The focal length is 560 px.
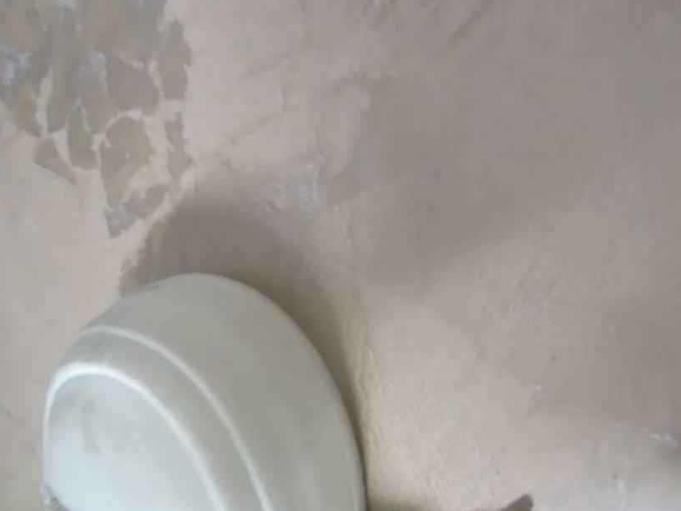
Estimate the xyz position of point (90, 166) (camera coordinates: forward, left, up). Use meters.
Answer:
(0.210, 0.083, 0.027)

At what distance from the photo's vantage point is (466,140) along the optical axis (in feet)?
0.427

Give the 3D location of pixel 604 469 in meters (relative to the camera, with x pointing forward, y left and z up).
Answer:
(0.117, -0.060, -0.045)

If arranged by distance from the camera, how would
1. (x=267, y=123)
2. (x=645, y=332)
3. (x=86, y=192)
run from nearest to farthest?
(x=645, y=332)
(x=267, y=123)
(x=86, y=192)

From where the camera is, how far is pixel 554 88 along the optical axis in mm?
118

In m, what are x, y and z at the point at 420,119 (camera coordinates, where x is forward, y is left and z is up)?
(0.137, -0.020, 0.029)

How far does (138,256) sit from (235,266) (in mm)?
44

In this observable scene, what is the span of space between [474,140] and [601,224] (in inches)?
1.31

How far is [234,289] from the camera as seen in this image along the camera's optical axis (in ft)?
0.504

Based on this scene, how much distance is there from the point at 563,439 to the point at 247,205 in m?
0.105

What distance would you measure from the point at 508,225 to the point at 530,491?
0.060 metres

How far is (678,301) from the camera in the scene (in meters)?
0.106

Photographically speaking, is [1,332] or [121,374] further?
[1,332]

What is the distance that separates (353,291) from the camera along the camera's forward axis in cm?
15.3

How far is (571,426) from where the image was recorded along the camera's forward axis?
0.121 m

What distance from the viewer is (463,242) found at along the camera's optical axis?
5.24 inches

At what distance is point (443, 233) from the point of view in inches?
5.35

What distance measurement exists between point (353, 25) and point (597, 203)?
0.071 meters

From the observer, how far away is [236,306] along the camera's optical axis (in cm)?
14.8

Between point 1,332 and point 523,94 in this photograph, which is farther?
point 1,332

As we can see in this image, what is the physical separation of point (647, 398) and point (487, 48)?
0.079 m

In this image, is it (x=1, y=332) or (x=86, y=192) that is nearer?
(x=86, y=192)

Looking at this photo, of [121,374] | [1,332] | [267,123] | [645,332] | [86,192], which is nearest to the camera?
[645,332]
